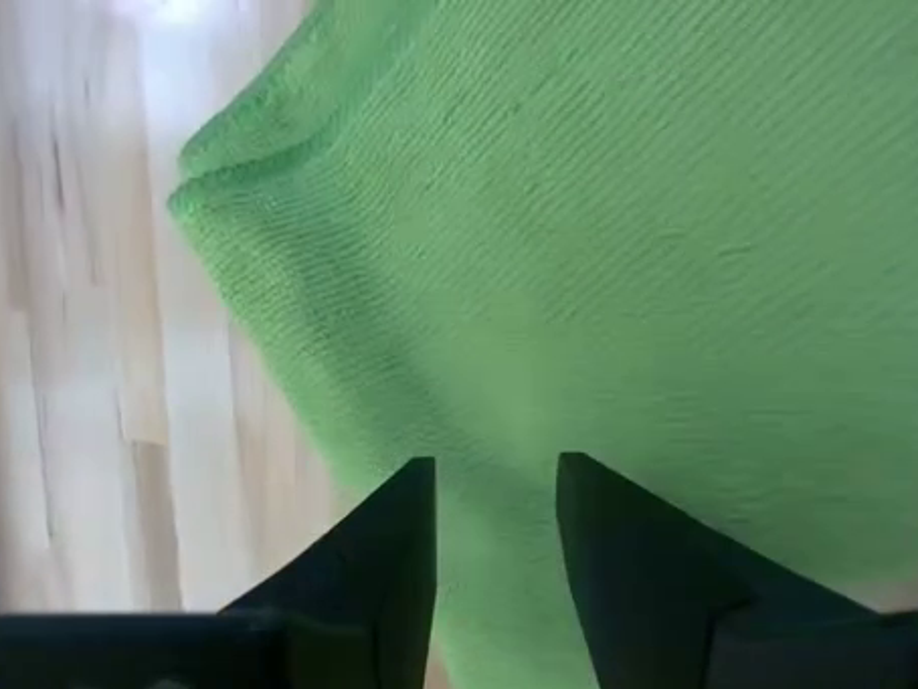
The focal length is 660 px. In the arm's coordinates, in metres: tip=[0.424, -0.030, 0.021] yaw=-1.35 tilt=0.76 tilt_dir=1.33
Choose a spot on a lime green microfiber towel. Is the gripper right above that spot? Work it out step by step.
Lime green microfiber towel: at (658, 233)
Spot straight below the gripper: (552, 468)
Offset right in the image ≈ 0.021 m
Offset up in the image ≈ 0.041 m
Image right, in the arm's axes = (cos(yaw), sin(yaw)) = (cos(-1.35), sin(-1.35)) = (0.219, -0.976)
Image up, in the arm's axes = (-sin(yaw), cos(yaw)) = (0.976, 0.219)
Move = offset right · image right + offset up · image up = 0.021 · (0.219, -0.976) + 0.041 · (0.976, 0.219) = (0.045, -0.012) m
Target = tip + move = (0.424, -0.030) + (0.045, -0.012) = (0.469, -0.042) m
Distance to move = √(0.045² + (-0.012)²) = 0.047 m
Lined up (within 0.02 m)? 0.047 ≥ 0.02, so no
